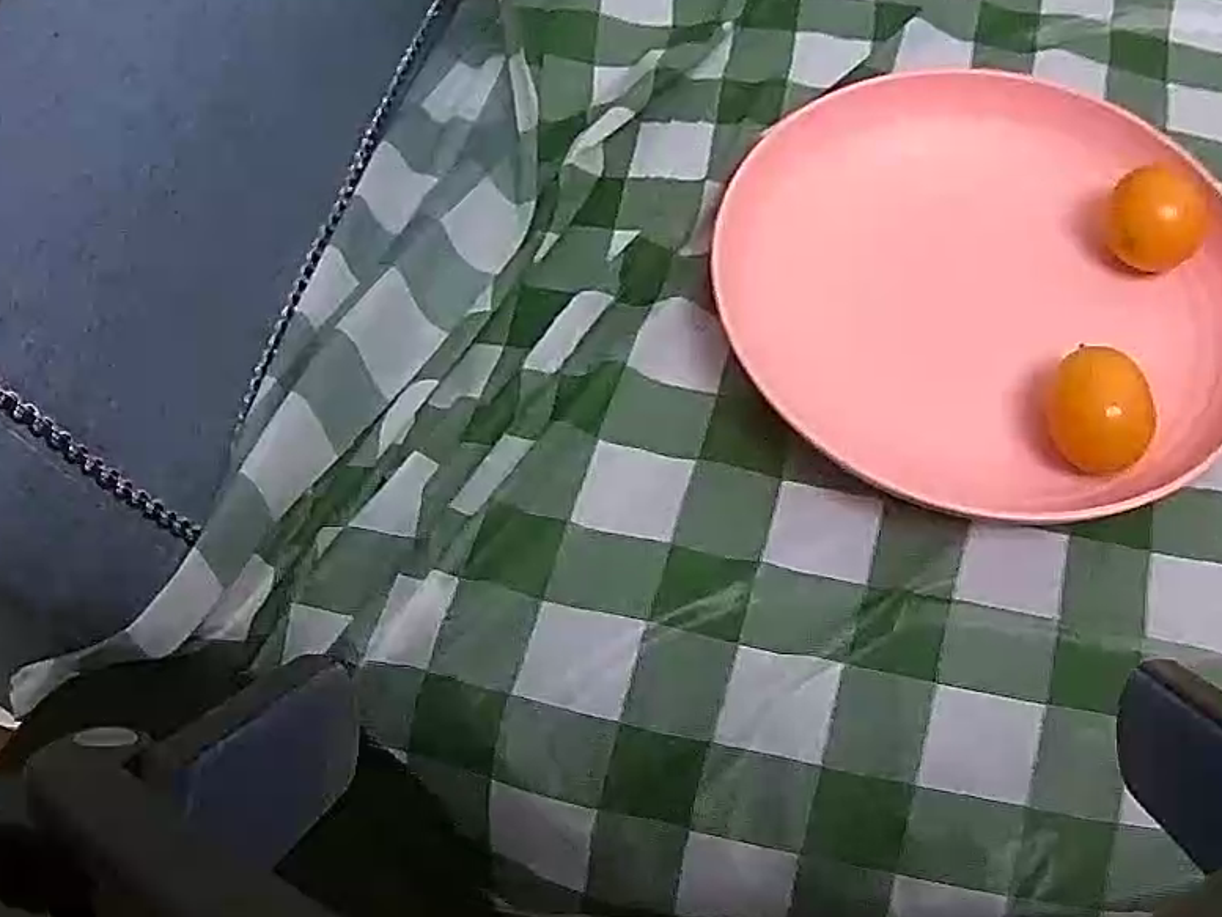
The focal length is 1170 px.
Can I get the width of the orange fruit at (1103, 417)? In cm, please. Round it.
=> 4cm
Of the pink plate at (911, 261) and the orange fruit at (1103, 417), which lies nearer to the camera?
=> the orange fruit
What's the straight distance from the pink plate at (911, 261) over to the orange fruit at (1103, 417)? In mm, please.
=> 97mm
